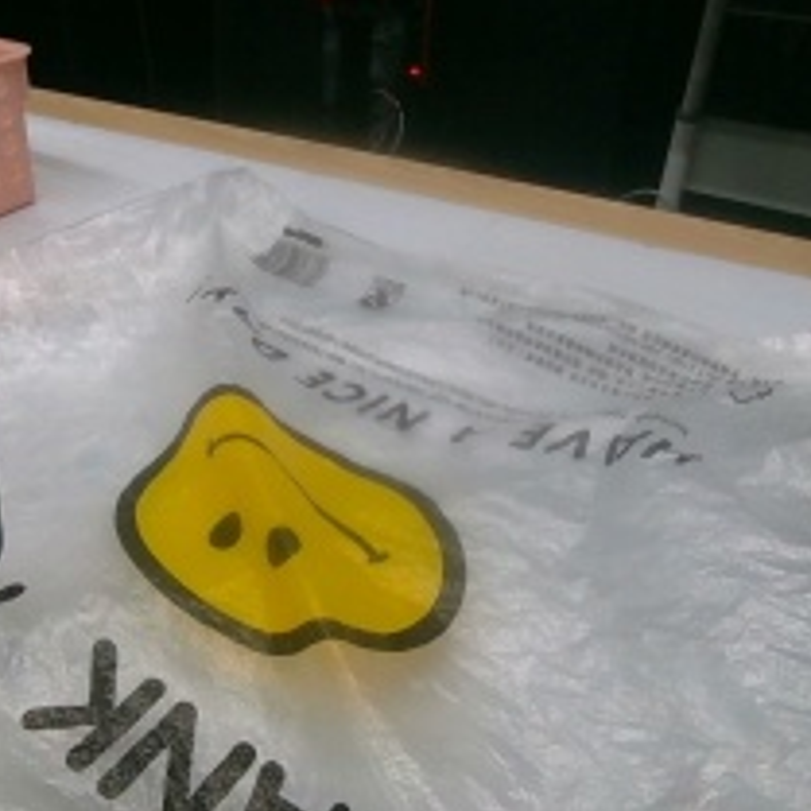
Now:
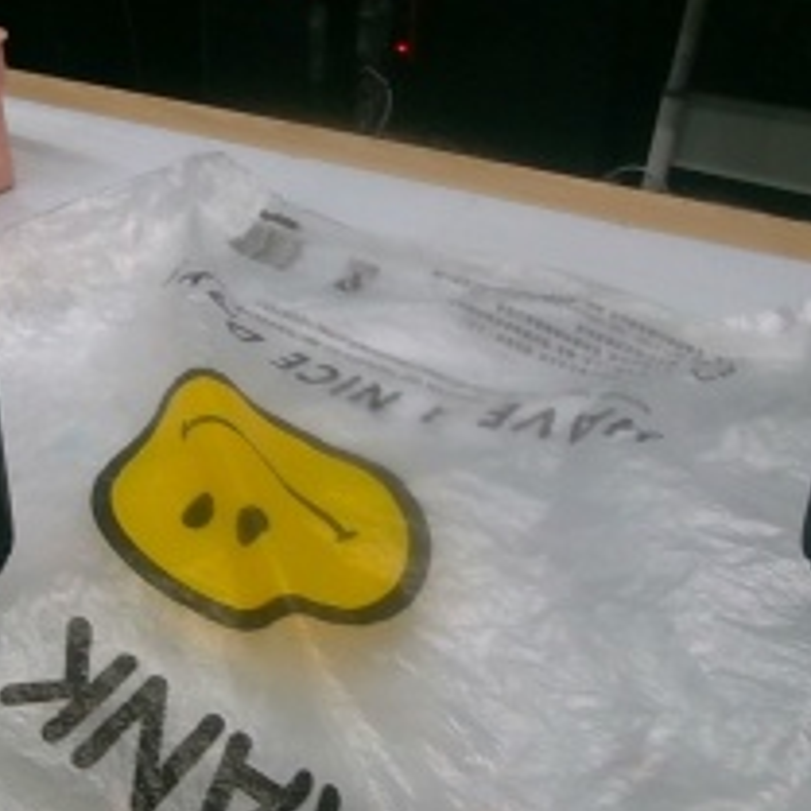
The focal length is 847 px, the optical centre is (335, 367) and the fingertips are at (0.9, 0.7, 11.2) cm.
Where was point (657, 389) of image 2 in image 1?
[694, 411]
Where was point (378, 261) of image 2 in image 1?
[404, 279]
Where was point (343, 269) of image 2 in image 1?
[368, 287]
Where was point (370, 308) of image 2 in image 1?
[397, 326]
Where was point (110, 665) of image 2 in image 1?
[137, 689]
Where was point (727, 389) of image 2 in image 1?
[766, 412]
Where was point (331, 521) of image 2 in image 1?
[363, 543]
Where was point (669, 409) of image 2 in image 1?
[707, 431]
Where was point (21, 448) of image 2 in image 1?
[42, 464]
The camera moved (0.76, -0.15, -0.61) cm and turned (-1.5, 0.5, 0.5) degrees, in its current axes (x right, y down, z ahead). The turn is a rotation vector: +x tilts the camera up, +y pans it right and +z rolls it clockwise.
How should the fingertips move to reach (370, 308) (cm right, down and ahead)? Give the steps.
Match in image 1: (397, 326)
Lens distortion: small
Corrected for the turn = (397, 326) rotated by (1.5, -0.5, -0.5) degrees = (389, 303)
Shift in x = 389 - 370 = 19 px
Pixels from centre = 389 - 335 = 54 px
Depth = (focal length * move right - pixels from centre * move ahead) / shift = (847 * 0.76 - 54 * (-0.61)) / 19 = (643.72 - (-32.94)) / 19 = 676.66 / 19 = 35.6 cm
Right of the camera = (x - centre x) * depth / focal length = (370 - 335) * 35.6 / 847 = 1.5 cm
Down from the camera = (y - centre y) * depth / focal length = (308 - 367) * 35.6 / 847 = -2.5 cm
From the fingertips = (right, down, depth) - fingertips = (1.5, -2.5, 35.6) - (0.9, 0.7, 11.2) = (0.6, -3.2, 24.4) cm
Would closing now pinch that exact spot? no
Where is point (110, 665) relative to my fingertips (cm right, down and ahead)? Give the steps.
Match in image 1: (137, 689)
Lens distortion: small
Corrected for the turn = (137, 689) rotated by (1.5, -0.5, -0.5) degrees = (134, 666)
Shift in x = 134 - 110 = 24 px
Pixels from centre = 134 - 335 = -201 px
Depth = (focal length * move right - pixels from centre * move ahead) / shift = (847 * 0.76 - (-201) * (-0.61)) / 24 = (643.72 - 122.61) / 24 = 521.11 / 24 = 21.7 cm
Right of the camera = (x - centre x) * depth / focal length = (110 - 335) * 21.7 / 847 = -5.8 cm
Down from the camera = (y - centre y) * depth / focal length = (665 - 367) * 21.7 / 847 = 7.6 cm
From the fingertips = (right, down, depth) - fingertips = (-5.8, 7.6, 21.7) - (0.9, 0.7, 11.2) = (-6.7, 6.9, 10.5) cm
Would closing now pinch that exact spot? no
